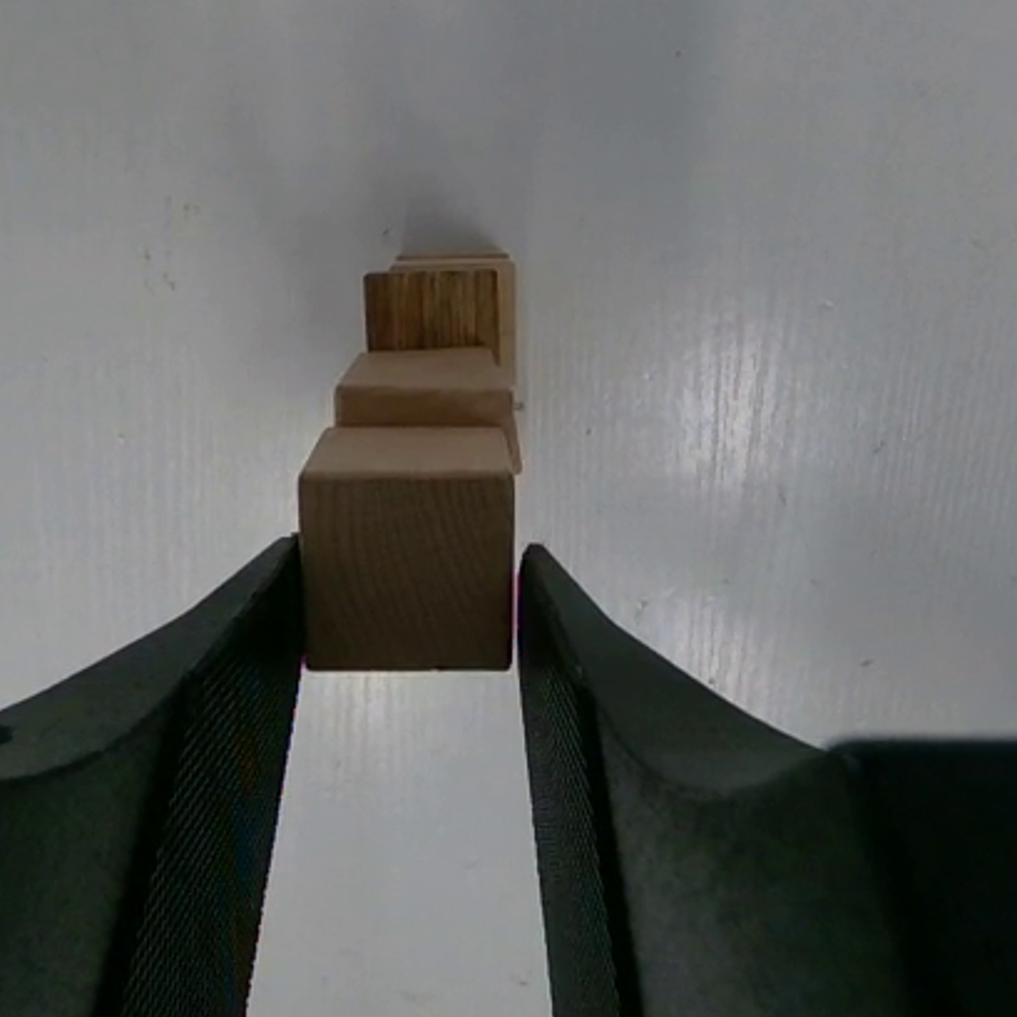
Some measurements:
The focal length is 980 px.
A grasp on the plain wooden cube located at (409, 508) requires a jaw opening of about 0.029 metres.
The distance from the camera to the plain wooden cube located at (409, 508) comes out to 0.133 metres.
